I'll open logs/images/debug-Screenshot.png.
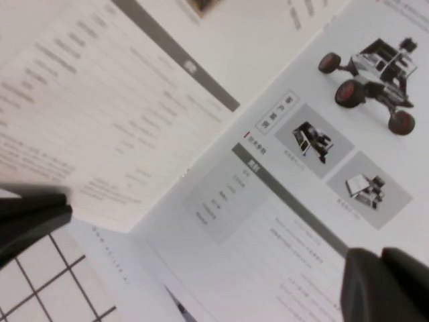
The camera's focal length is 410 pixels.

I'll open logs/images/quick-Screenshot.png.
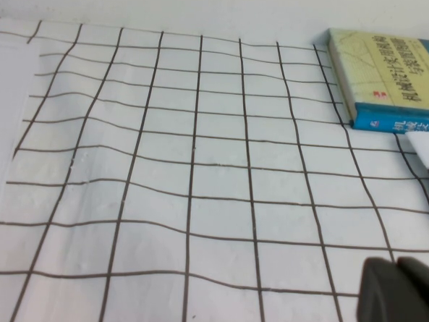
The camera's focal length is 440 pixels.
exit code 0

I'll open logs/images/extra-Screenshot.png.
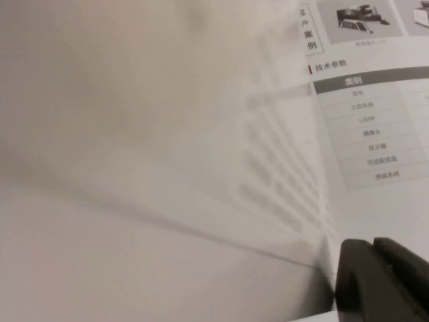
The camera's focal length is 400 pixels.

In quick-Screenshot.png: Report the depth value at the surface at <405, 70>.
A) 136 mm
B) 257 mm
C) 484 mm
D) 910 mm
C
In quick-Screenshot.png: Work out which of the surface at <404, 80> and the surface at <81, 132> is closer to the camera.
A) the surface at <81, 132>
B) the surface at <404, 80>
A
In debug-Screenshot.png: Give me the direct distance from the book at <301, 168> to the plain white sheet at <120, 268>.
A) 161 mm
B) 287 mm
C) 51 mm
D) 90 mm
A
